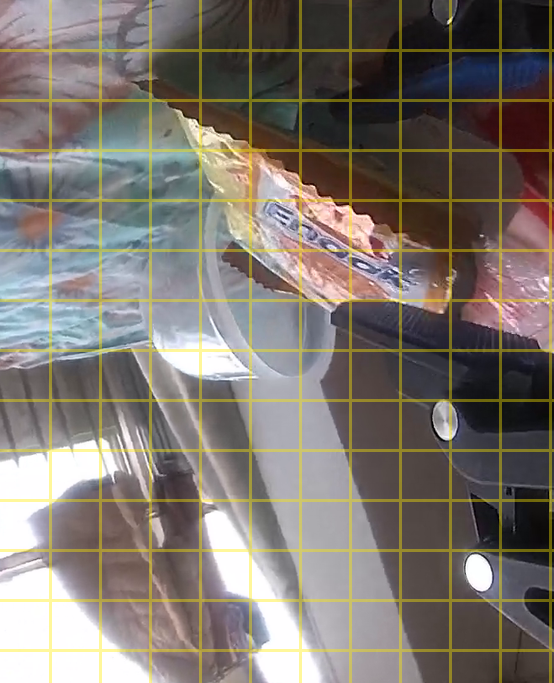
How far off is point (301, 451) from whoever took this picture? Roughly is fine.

About 1.5 m

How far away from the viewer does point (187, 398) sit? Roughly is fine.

About 1.6 m

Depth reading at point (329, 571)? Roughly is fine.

About 1.4 m

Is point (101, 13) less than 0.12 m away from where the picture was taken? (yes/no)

Yes

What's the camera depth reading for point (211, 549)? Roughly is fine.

About 1.8 m

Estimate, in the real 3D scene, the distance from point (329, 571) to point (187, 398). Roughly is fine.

About 0.7 m

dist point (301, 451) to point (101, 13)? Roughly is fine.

About 1.5 m

